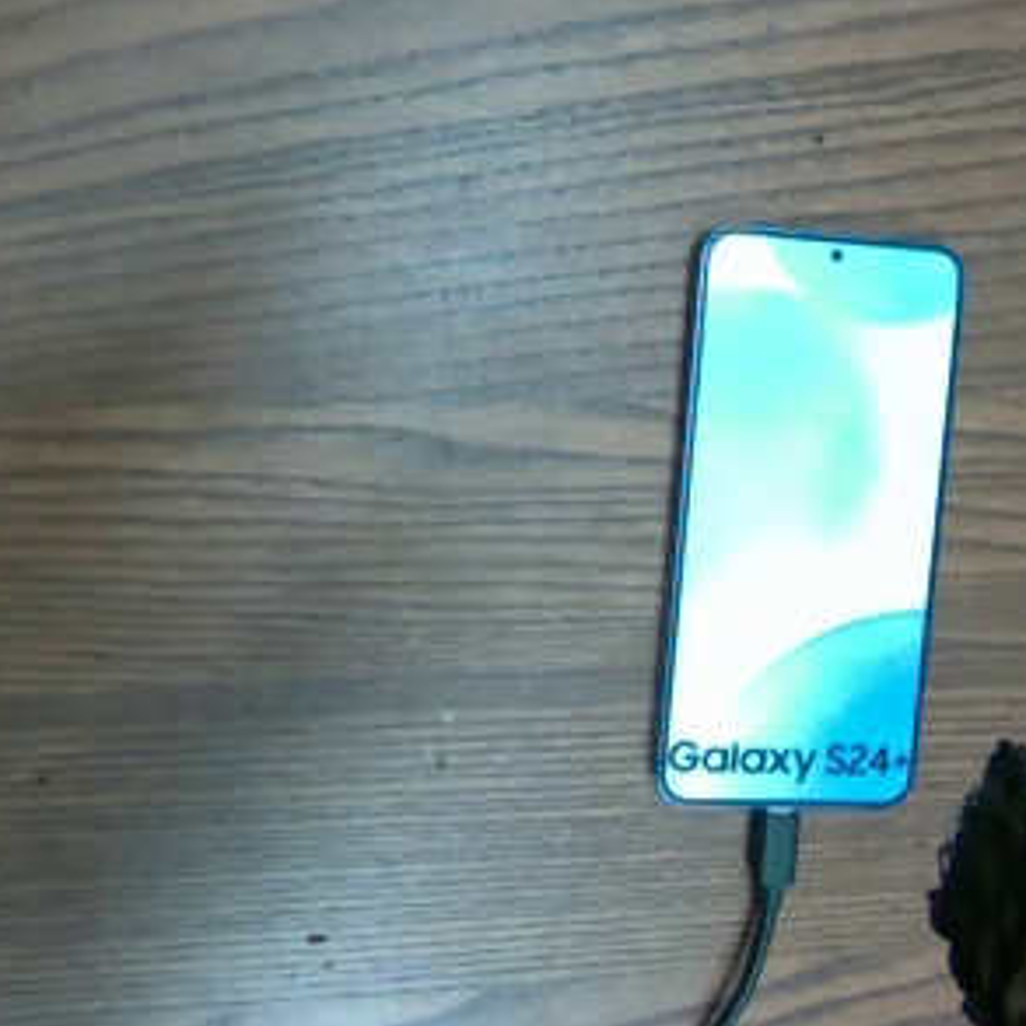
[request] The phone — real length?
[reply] Approximately 15.6 centimeters
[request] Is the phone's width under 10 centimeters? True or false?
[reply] True
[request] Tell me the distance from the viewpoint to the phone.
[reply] Approximately 30.7 centimeters
